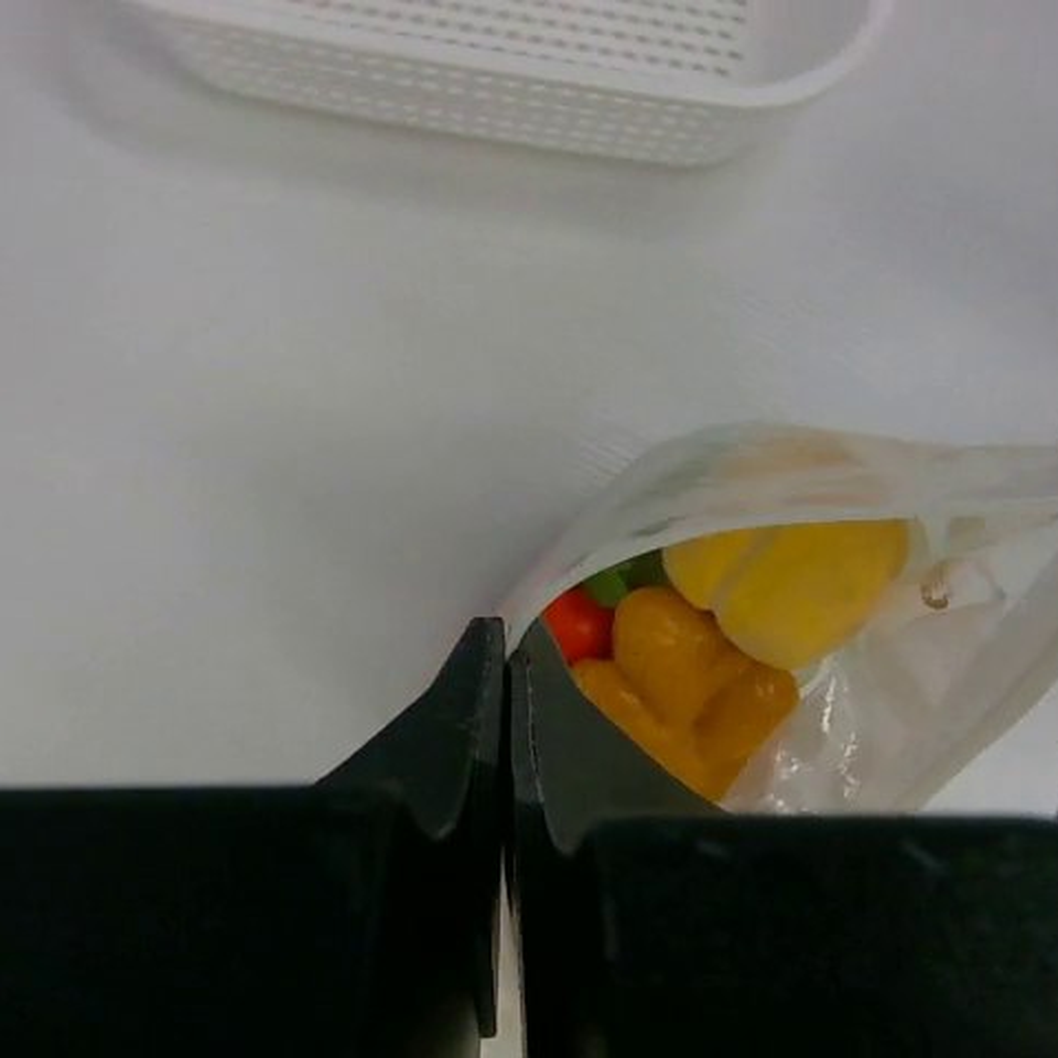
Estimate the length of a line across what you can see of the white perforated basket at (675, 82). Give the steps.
Real span ~ 27.7 cm
Edges: (210, 82), (834, 82)
Span in the image = 834 - 210 = 624 px
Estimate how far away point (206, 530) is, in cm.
38.0
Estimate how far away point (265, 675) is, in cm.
37.2
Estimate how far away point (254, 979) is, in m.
0.030
